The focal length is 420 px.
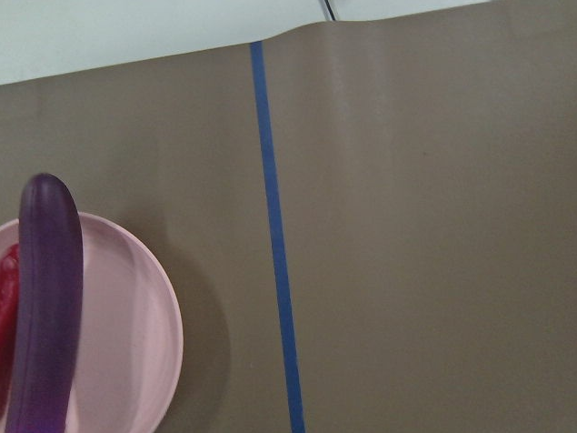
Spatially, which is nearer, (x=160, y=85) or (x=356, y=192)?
(x=356, y=192)

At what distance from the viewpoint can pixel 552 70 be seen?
1.052 feet

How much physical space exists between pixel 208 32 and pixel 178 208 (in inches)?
8.87

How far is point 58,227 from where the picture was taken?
0.279 m

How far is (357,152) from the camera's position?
1.079 ft

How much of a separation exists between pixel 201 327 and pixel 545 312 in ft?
0.831

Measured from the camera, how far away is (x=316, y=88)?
33.8 centimetres

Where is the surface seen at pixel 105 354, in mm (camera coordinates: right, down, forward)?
(-141, 106, 325)

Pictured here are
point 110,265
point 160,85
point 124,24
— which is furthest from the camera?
point 124,24

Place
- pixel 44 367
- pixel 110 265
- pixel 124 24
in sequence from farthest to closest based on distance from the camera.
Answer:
1. pixel 124 24
2. pixel 110 265
3. pixel 44 367

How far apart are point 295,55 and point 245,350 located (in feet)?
0.778

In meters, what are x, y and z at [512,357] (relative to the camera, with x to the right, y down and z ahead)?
(0.160, 0.100, 0.300)

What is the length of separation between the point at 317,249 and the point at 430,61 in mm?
172

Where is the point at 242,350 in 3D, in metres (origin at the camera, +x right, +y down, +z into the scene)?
(-0.035, 0.102, 0.319)

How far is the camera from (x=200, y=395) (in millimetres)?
318

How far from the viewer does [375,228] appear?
32.0 centimetres

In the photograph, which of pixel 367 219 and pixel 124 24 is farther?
pixel 124 24

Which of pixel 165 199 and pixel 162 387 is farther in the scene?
pixel 165 199

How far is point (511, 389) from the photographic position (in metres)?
0.298

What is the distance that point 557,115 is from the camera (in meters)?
0.317

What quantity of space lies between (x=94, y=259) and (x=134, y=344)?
2.93 inches

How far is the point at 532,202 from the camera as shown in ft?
1.022

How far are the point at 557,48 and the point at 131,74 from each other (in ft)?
1.119
